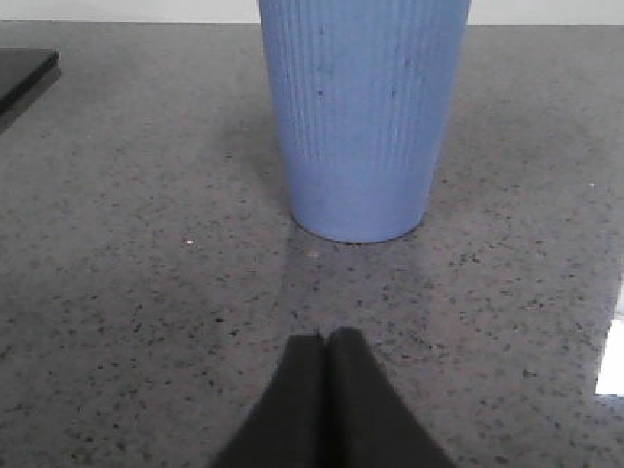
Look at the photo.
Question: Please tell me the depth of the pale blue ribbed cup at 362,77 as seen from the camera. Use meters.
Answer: 0.235 m

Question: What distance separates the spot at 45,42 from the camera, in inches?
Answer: 19.9 in

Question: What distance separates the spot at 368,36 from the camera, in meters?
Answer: 0.226 m

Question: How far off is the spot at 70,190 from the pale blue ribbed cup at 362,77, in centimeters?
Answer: 15.3 cm

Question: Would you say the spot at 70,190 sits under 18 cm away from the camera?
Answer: no

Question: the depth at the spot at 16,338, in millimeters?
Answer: 232 mm

